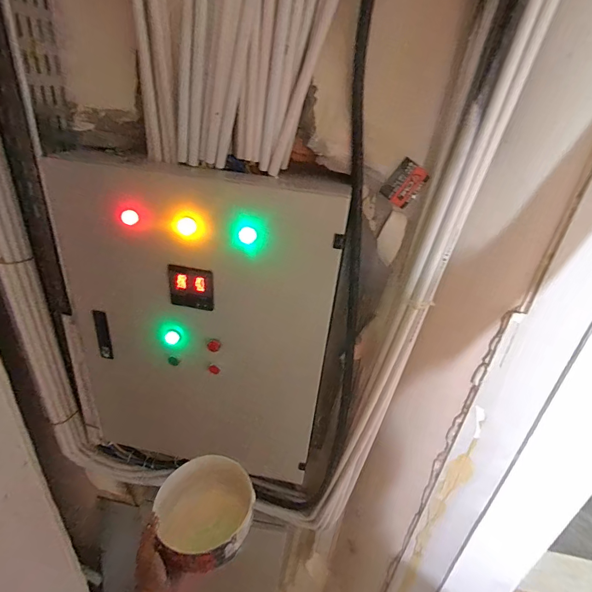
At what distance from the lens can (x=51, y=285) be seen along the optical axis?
0.91 metres

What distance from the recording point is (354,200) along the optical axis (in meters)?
0.70

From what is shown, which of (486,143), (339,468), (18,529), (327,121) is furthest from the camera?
(18,529)

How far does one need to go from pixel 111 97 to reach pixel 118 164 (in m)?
0.18

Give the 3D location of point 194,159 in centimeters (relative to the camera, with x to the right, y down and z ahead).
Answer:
(-20.6, -27.8, 71.5)

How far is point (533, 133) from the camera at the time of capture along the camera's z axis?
0.54m

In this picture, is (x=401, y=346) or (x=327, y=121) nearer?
(x=327, y=121)

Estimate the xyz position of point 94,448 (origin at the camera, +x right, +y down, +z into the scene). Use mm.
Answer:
(-612, 463, 1071)

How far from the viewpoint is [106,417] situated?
1052 millimetres

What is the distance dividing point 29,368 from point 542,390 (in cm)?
124.5

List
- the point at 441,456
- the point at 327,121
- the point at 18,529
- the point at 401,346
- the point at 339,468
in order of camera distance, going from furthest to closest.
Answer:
1. the point at 18,529
2. the point at 339,468
3. the point at 441,456
4. the point at 401,346
5. the point at 327,121

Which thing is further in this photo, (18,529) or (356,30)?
(18,529)

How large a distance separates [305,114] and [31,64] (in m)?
0.49

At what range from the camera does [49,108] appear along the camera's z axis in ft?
2.22

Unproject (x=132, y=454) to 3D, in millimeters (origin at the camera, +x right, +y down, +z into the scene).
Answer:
(-508, 491, 1097)

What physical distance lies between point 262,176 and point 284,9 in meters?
0.27

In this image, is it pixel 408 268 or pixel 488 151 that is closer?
pixel 488 151

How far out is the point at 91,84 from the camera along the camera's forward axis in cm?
75.8

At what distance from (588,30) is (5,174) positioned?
106.4 cm

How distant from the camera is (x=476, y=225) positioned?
0.63 m

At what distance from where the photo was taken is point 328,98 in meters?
0.63

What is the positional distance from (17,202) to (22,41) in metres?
0.34

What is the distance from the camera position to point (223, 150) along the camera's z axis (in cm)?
69.4
